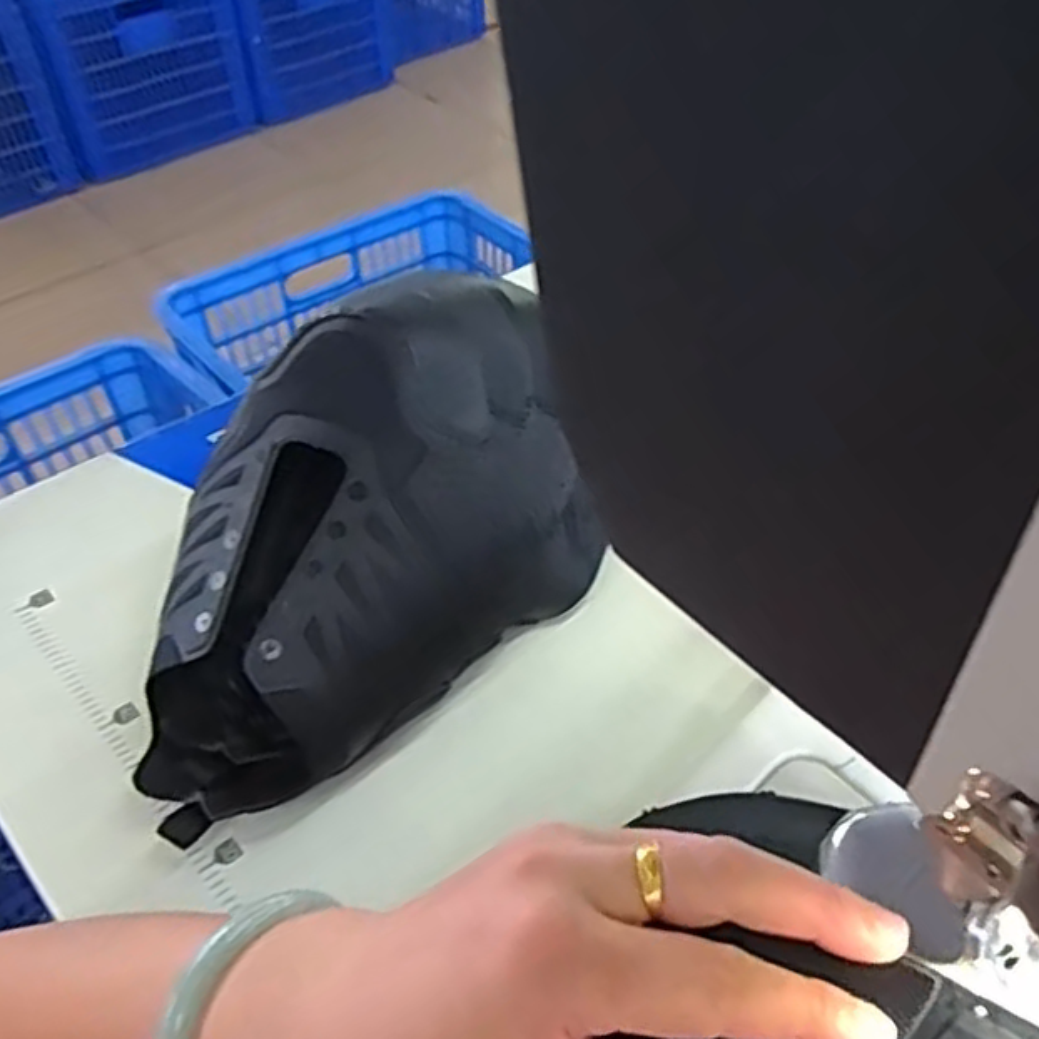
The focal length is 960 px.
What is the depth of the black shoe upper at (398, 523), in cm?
45.5
